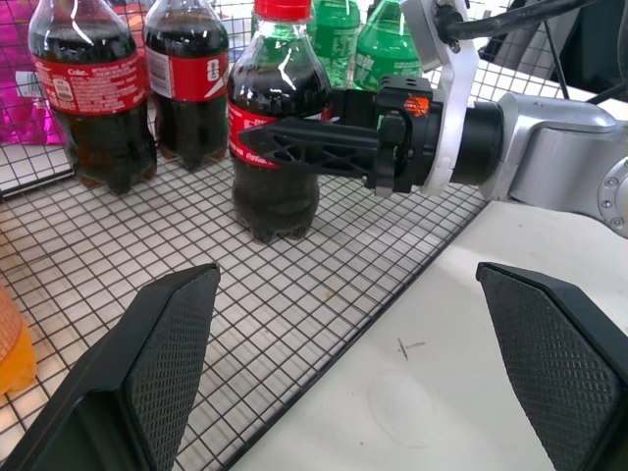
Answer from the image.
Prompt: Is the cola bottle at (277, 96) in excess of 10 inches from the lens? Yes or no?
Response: No

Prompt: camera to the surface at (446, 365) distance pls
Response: 8.8 inches

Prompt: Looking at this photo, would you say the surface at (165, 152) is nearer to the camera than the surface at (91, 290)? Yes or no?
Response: No

